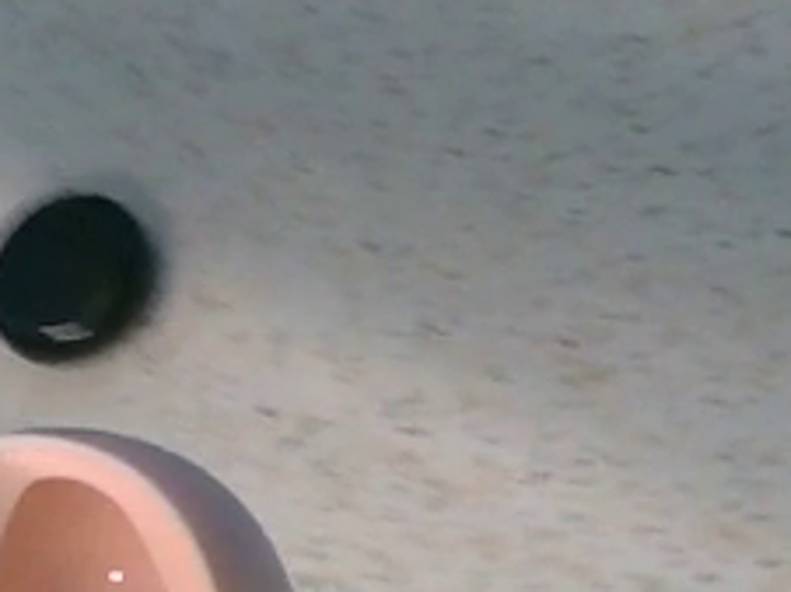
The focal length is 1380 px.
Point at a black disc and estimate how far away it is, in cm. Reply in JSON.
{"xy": [75, 267], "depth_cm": 36.6}
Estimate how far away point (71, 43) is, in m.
0.42
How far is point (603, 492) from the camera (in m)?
0.32
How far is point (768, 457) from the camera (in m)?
0.31
